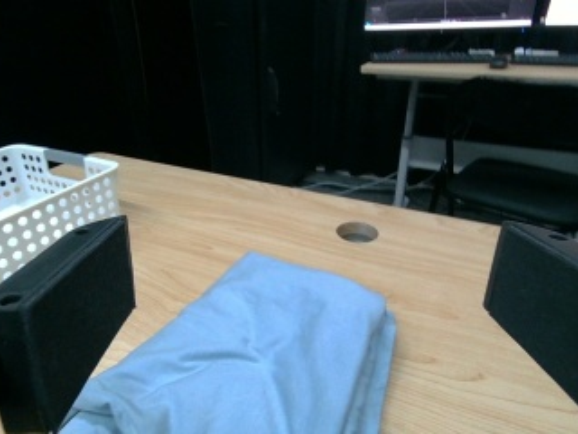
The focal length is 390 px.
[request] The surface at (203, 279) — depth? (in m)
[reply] 0.40
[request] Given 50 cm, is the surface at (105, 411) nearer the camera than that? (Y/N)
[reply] Y
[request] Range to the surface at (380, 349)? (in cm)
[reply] 29
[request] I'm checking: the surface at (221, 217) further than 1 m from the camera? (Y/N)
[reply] N
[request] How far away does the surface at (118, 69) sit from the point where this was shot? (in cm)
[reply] 148
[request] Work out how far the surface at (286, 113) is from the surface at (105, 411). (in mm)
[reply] 1799
